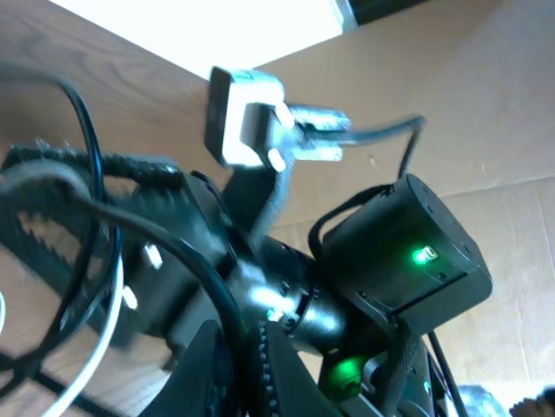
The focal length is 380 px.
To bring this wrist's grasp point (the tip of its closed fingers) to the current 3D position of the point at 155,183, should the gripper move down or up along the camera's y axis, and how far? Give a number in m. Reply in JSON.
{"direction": "up", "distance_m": 0.046}

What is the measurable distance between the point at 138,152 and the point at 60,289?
1.845 feet

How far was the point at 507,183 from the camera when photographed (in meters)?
0.798

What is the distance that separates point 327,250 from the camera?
0.206 m

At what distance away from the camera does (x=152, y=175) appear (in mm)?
186

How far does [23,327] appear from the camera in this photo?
41.3cm

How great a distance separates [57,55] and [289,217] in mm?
609

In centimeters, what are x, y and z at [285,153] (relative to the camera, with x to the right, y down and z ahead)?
(0.3, -2.5, 17.2)

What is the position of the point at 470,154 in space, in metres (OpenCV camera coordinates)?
(0.397, -0.112, 0.816)

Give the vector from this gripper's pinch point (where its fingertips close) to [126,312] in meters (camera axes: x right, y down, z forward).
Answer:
(-0.053, 0.009, 0.057)

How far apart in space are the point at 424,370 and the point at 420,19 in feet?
2.652

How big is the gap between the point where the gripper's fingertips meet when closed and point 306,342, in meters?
0.134

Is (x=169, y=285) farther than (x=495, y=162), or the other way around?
(x=495, y=162)

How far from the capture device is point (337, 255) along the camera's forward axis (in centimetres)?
20.2

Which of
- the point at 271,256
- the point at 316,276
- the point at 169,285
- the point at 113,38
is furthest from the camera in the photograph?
the point at 113,38

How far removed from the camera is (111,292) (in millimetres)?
147

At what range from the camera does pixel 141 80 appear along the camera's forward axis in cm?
71.5

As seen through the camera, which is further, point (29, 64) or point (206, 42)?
point (206, 42)

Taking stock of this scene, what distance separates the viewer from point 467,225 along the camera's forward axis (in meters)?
0.824

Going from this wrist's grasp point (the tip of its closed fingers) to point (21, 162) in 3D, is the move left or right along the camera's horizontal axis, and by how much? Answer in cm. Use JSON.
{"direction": "left", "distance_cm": 10.4}

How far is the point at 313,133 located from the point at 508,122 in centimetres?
76.3

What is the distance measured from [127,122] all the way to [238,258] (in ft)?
1.891

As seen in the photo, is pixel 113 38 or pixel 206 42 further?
pixel 206 42

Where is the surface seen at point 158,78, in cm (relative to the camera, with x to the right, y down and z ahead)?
(-25.1, -27.5, 77.3)

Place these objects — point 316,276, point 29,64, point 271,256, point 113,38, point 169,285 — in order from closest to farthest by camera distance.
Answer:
1. point 169,285
2. point 271,256
3. point 316,276
4. point 29,64
5. point 113,38

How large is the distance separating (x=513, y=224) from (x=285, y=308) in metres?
0.763

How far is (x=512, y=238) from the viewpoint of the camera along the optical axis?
2.619 ft
